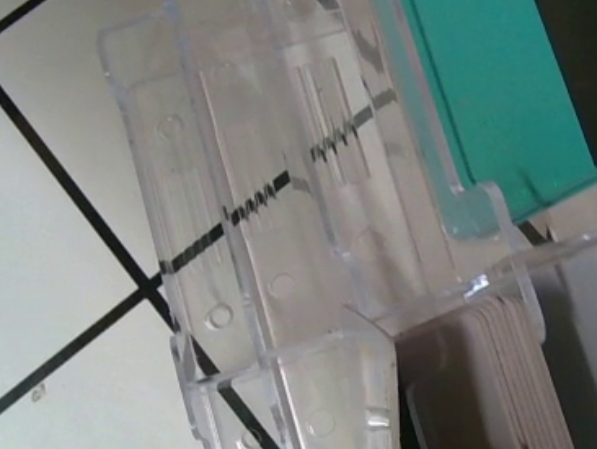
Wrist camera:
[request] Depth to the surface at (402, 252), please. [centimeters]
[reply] 18.8 cm
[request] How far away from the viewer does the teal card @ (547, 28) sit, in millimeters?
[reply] 95 mm
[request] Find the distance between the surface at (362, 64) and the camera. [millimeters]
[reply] 203 mm
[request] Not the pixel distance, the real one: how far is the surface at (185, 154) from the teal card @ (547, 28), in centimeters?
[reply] 13.6 cm
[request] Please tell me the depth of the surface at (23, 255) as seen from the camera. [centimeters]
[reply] 21.0 cm
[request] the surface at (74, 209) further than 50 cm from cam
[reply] no
